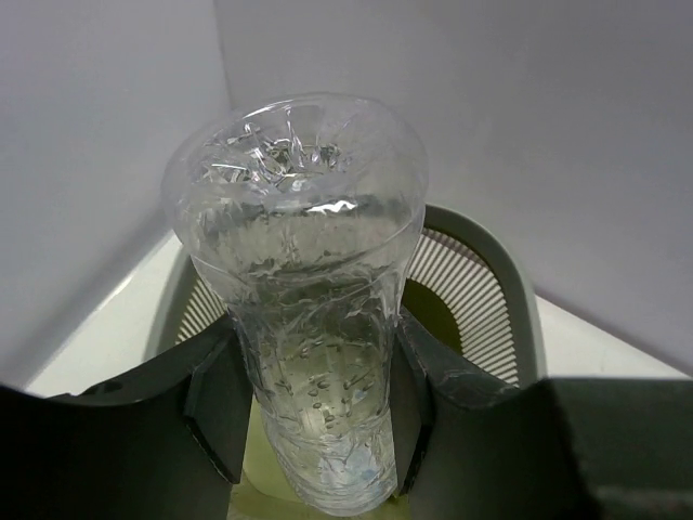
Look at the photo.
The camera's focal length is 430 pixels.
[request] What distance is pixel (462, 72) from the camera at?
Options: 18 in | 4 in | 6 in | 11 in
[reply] 18 in
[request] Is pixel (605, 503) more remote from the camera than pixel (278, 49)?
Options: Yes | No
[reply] No
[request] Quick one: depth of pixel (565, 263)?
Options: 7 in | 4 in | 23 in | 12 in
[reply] 23 in
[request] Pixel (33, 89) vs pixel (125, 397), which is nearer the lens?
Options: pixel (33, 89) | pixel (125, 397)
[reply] pixel (125, 397)
